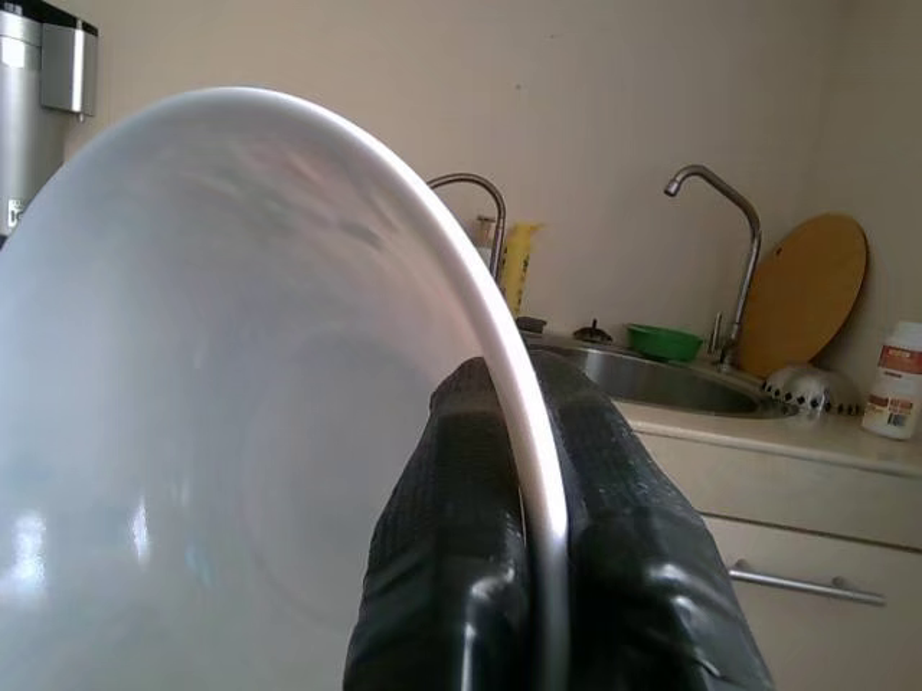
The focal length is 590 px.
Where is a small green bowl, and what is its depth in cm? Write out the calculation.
Position in the image: (664, 341)
Edges: (627, 338), (699, 350)
Apparent size = √((699 - 627)² + (350 - 338)²) = 73 px
Physical size ≈ 12.5 cm
Distance from the camera = focal length × physical size / apparent size = 590 × 12.5 / 73 = 101.0 cm
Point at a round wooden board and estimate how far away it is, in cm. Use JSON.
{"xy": [808, 295], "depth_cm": 90.8}
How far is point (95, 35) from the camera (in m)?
1.01
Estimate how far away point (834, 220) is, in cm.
90.5
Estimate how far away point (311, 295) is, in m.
0.12
